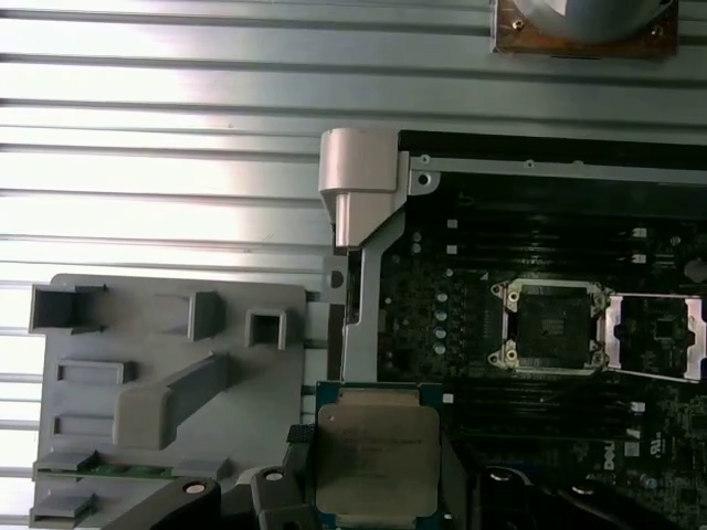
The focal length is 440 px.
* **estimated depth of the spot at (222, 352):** 36.7 cm
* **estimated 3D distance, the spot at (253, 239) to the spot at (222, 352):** 9.9 cm
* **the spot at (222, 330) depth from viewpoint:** 36.8 cm
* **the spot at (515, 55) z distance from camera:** 38.3 cm
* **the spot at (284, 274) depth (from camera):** 37.6 cm
